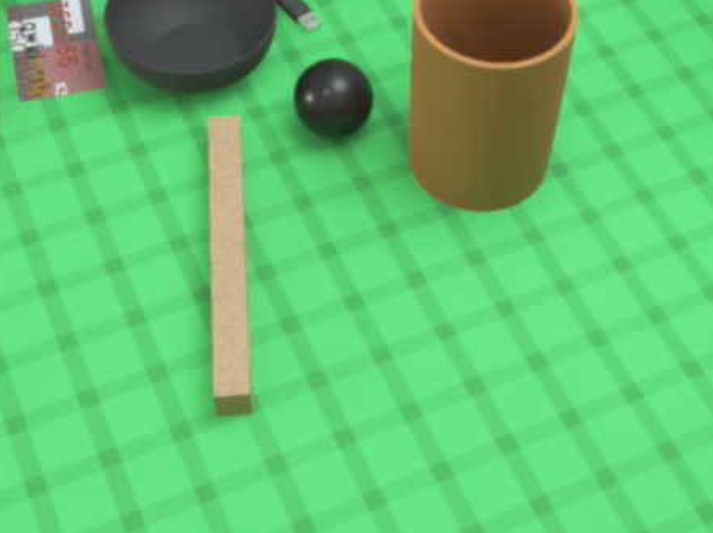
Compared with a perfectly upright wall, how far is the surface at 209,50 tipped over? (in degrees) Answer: About 90 deg
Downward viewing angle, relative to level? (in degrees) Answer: About 55 deg
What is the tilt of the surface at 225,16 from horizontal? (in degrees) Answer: About 36 deg
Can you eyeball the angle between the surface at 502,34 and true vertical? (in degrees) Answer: About 1 deg
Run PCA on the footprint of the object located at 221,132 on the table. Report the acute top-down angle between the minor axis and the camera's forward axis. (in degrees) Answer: About 85 deg
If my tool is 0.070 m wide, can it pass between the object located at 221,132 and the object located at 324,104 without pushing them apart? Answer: No
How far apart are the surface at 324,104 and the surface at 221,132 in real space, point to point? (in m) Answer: About 0.064 m
